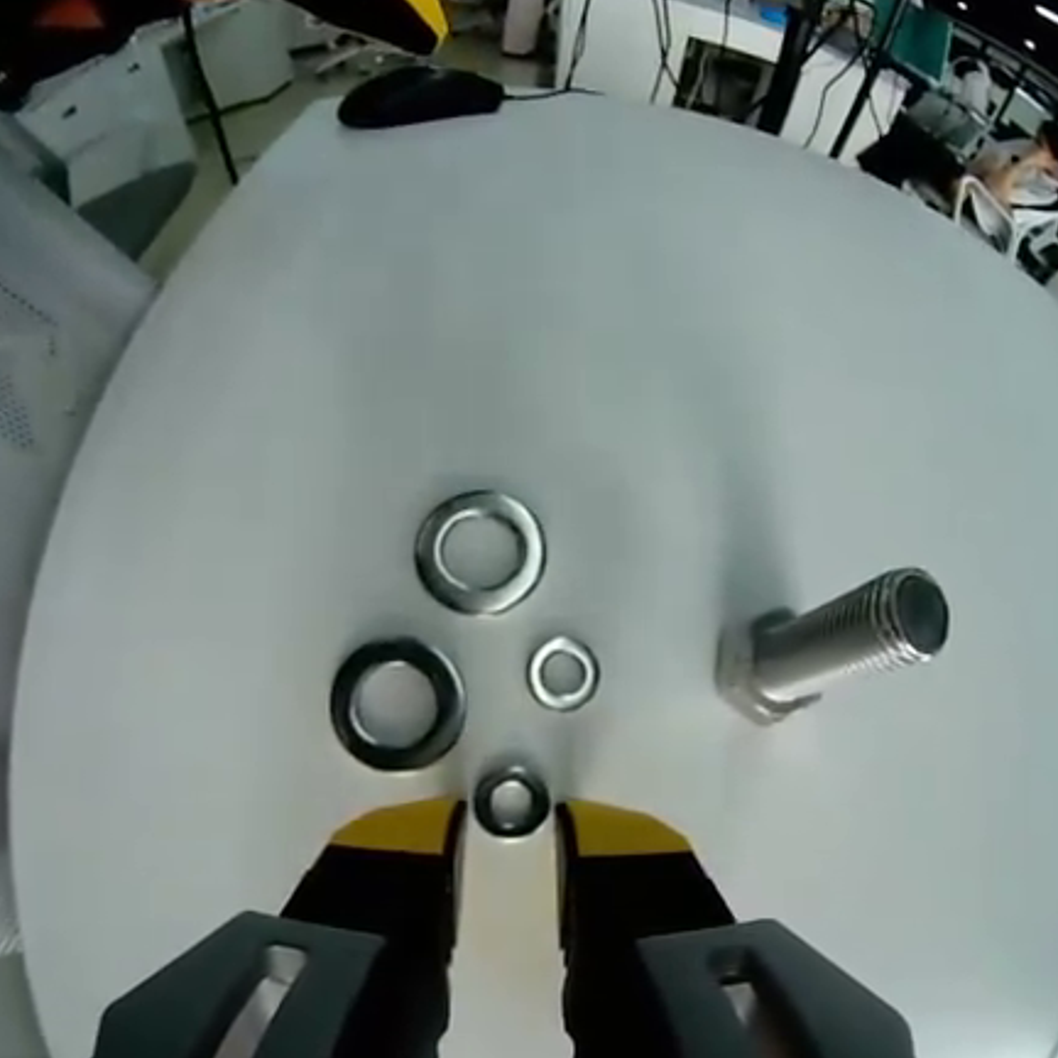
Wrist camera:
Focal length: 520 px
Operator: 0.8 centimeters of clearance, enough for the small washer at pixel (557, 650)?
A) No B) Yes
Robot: A) No
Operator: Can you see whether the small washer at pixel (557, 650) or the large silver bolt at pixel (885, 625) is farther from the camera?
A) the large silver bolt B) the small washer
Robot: B) the small washer
